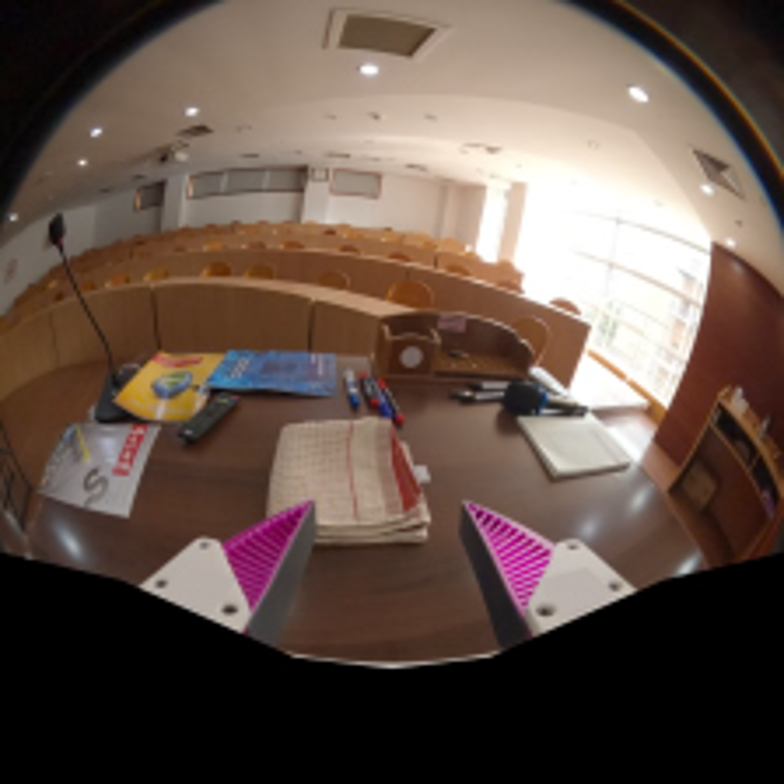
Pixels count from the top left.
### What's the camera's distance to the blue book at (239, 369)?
630 mm.

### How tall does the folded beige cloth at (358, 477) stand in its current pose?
57 mm.

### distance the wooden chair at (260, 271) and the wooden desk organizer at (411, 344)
2649 mm.

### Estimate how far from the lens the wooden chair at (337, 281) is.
2509 mm.

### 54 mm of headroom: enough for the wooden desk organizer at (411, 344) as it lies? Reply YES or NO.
NO.

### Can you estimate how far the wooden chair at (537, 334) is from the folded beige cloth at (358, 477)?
2165 mm.

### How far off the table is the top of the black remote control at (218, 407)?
24 mm.

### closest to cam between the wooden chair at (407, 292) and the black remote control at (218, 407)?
The black remote control.

